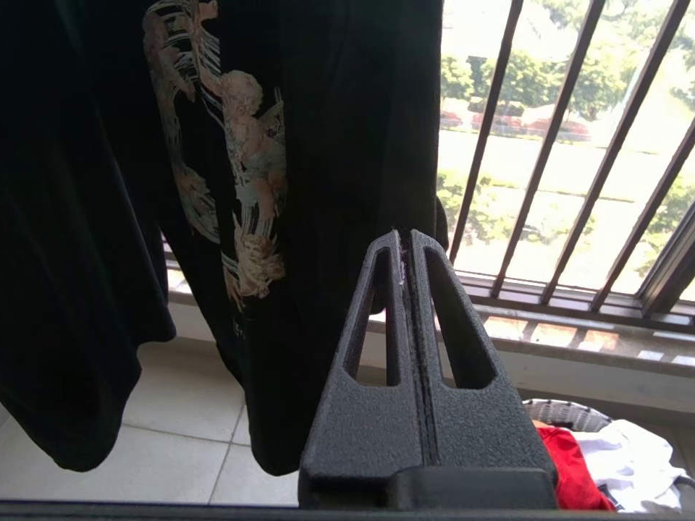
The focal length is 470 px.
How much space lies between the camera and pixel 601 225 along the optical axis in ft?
3.384

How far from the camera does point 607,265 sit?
1108 millimetres

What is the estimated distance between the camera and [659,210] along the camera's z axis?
39.17 inches

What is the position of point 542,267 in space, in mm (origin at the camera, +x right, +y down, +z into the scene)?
(479, 16, 1139)

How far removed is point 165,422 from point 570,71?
1.214 m

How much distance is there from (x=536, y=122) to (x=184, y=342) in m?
1.063

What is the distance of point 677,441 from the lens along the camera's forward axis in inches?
47.91

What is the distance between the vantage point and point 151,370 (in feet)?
4.360

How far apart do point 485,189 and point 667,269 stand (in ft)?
1.601

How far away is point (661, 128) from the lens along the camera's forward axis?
866mm

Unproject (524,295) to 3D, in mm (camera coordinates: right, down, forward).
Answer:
(442, 87, 1158)

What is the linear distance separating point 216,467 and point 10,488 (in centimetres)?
46.1

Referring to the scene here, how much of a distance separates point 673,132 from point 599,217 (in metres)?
0.221

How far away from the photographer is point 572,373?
1.173m

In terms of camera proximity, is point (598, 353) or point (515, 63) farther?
point (598, 353)

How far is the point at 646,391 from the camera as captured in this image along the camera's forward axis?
117.2 centimetres

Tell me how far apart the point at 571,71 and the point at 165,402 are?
1215 millimetres

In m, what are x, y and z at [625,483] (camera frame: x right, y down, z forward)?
(0.490, 0.394, 0.803)

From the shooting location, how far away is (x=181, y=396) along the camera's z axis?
4.179ft

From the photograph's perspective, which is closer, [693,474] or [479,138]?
[479,138]
